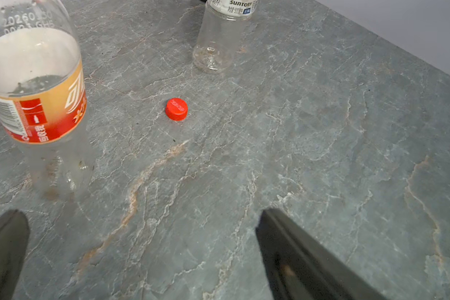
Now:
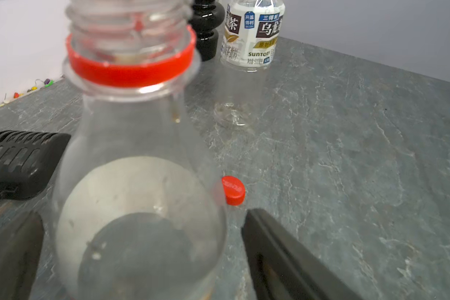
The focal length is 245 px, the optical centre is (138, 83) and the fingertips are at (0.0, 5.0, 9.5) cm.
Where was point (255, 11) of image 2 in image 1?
out of view
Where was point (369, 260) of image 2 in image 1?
[258, 184]
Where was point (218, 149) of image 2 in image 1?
[184, 79]
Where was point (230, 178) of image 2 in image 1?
[179, 100]
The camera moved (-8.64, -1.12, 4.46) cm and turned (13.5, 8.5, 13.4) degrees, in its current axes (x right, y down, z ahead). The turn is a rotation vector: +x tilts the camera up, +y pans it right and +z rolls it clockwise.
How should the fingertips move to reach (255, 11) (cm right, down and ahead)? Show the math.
Match in image 1: out of view, so can't triangulate
Depth by eye ≈ 28.5 cm
Right of the camera ≈ 13.7 cm
Down from the camera ≈ -7.9 cm
From the fingertips = (right, down, depth) - fingertips = (13.7, -7.9, 28.5) - (0.0, 5.0, 9.5) = (13.7, -12.9, 19.0) cm
Would closing now pinch that exact spot? no
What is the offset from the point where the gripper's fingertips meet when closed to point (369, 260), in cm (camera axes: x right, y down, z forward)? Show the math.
Match in image 1: (258, 184)
Lens distortion: small
Without the rotation = (258, 184) rotated by (-13.5, -8.5, -13.4) degrees = (254, 219)
Shift in x = 254 - 369 = -115 px
Pixels from centre = 254 - 138 = 116 px
Depth = (focal length × move right - pixels from centre × move ahead) / shift = (245 × (-8.64) - 116 × 4.46) / (-115) = (-2116.8 - 517.36) / (-115) = -2634.16 / (-115) = 22.9 cm
Right of the camera ≈ 21.8 cm
Down from the camera ≈ 15.6 cm
From the fingertips = (right, down, depth) - fingertips = (21.8, 15.6, 22.9) - (0.0, 5.0, 9.5) = (21.8, 10.6, 13.4) cm
Would closing now pinch that exact spot? no
